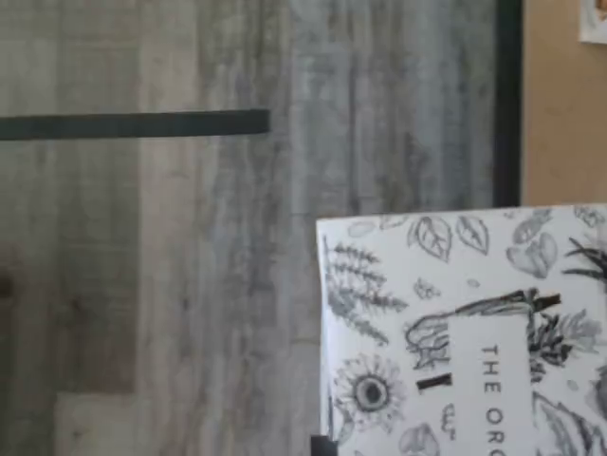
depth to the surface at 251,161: 0.440 metres
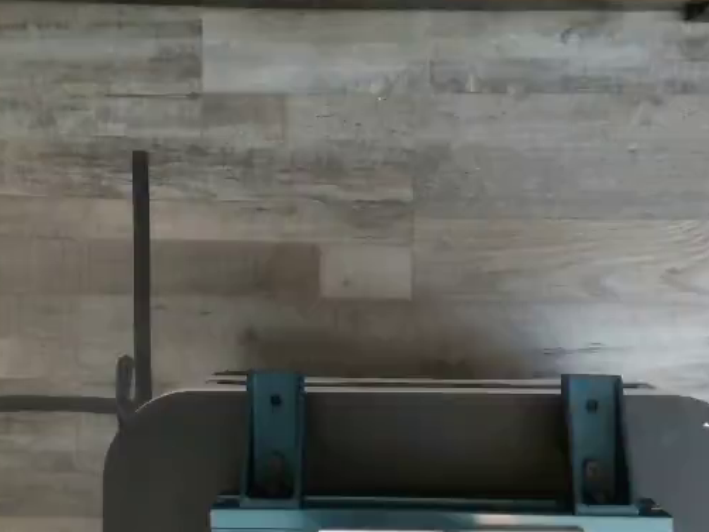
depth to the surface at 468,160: 0.984 metres
